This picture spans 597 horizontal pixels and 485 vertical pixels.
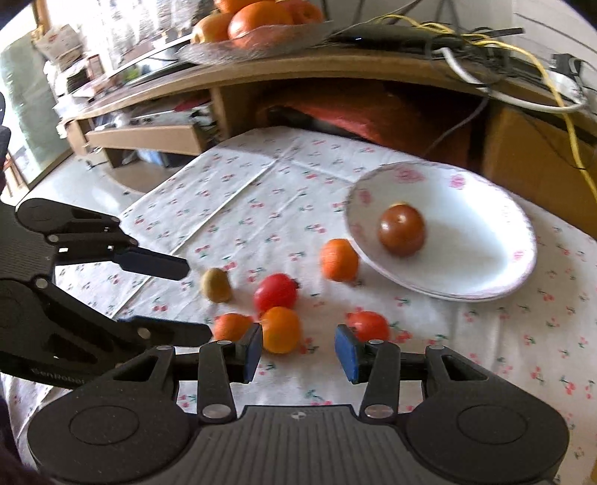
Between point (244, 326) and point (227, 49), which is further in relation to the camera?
point (227, 49)

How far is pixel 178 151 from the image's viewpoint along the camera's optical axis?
17.28 inches

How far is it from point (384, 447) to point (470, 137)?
19.61 inches

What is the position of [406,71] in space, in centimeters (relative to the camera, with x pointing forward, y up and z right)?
(22.8, 20.4, 11.4)

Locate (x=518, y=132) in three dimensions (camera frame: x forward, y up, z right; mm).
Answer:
(210, 145, 243)

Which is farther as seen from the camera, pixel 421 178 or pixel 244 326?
pixel 421 178

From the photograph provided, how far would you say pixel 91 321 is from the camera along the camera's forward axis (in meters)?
0.102

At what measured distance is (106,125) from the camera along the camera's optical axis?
59.4cm

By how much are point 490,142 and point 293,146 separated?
0.286m

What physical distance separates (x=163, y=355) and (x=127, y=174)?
92.7 cm

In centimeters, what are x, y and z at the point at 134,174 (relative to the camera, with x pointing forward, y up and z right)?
(75.9, 29.1, -54.5)

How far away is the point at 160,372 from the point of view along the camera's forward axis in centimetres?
7.2

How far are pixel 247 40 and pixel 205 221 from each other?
23.3 centimetres

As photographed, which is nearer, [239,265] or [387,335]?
[387,335]

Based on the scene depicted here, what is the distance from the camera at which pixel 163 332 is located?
13.9cm

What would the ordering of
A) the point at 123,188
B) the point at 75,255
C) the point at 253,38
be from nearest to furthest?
the point at 75,255
the point at 253,38
the point at 123,188

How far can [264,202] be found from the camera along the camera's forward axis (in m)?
0.308

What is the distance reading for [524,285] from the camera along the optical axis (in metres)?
0.190

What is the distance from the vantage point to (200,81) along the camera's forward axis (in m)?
0.325

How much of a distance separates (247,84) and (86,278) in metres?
0.385

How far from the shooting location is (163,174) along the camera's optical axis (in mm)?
706

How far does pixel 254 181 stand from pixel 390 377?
1.010 ft

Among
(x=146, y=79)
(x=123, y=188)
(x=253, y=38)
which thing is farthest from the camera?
(x=123, y=188)
